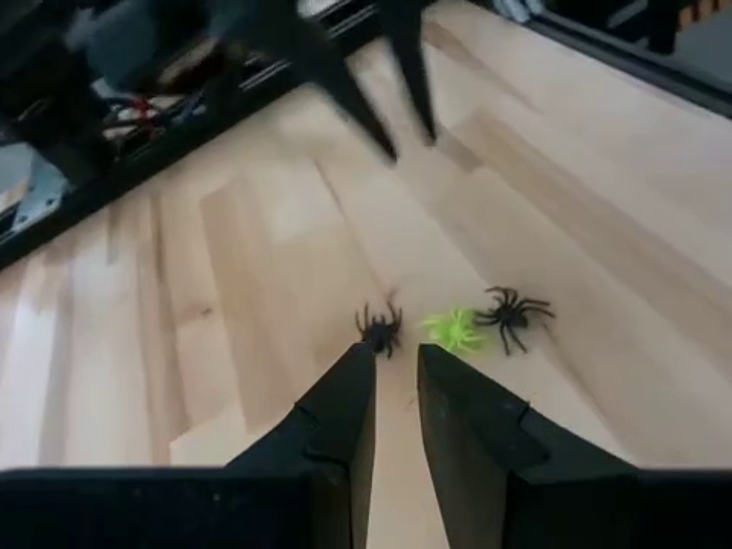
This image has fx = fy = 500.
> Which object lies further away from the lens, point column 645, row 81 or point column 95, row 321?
Depth comparison of point column 645, row 81 and point column 95, row 321: the farther is point column 95, row 321.
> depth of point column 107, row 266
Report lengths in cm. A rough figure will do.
Point column 107, row 266 is at a depth of 38 centimetres.
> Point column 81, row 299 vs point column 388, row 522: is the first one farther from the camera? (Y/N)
Y.
